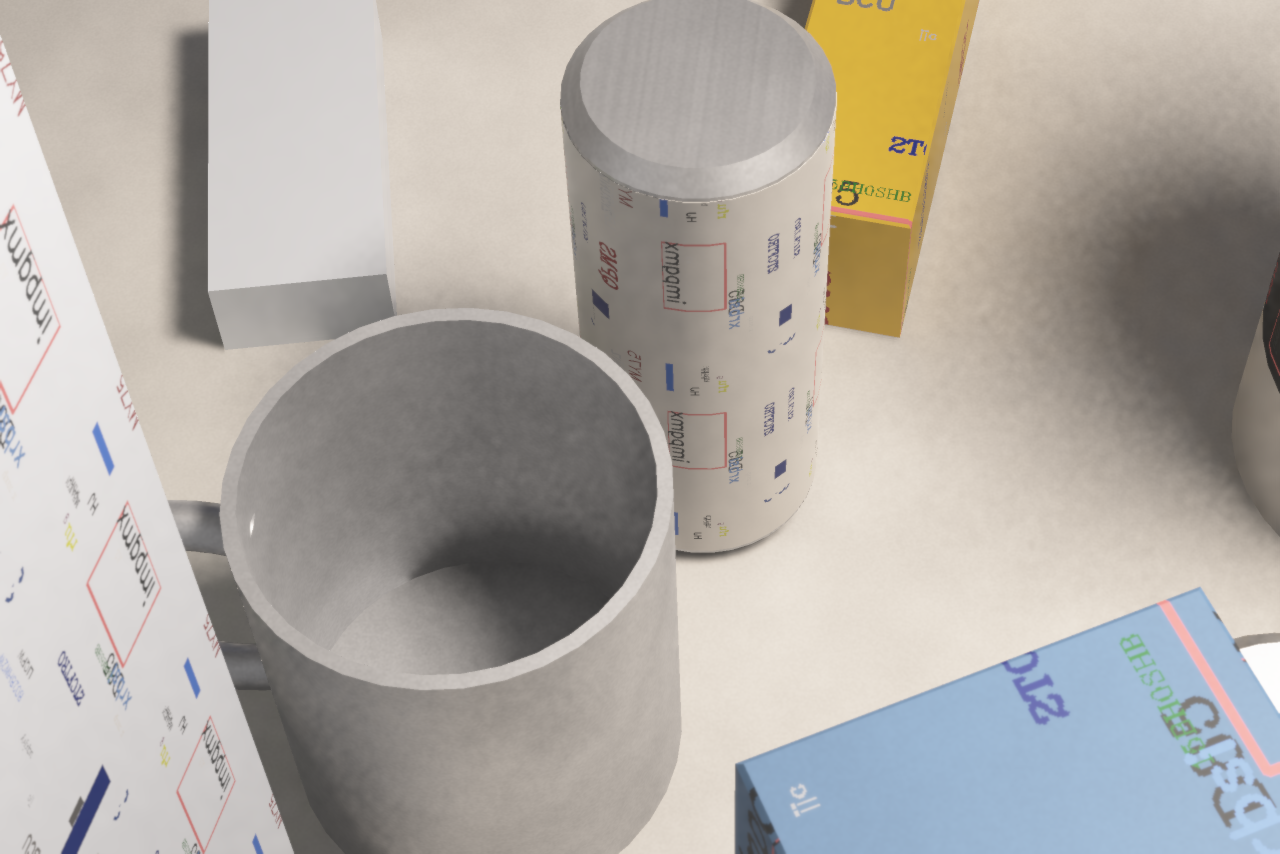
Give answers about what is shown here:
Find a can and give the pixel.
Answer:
(708, 244)

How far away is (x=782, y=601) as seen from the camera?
21.41 inches

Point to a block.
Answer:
(297, 171)

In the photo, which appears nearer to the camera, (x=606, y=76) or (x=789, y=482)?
(x=606, y=76)

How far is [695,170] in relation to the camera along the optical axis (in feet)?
1.45

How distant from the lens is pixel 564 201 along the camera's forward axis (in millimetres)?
612

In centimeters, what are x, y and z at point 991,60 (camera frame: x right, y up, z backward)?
(9.4, 9.8, -63.5)

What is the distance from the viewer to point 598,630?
0.43m

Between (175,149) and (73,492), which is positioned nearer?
(73,492)

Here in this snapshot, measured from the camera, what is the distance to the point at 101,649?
1.082 ft

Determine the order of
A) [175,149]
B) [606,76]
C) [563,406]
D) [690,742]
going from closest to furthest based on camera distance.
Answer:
[606,76], [563,406], [690,742], [175,149]

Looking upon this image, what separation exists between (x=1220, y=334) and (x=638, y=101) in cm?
19.7

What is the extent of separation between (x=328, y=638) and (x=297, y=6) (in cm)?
18.2

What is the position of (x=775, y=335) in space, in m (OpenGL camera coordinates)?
(0.028, 0.019, -0.486)

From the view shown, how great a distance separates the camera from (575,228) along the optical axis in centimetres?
47.8

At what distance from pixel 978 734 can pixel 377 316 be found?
12.69 inches

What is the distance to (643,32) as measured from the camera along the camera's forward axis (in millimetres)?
462

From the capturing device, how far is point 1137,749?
284 mm

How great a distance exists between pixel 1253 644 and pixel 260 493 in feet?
0.64
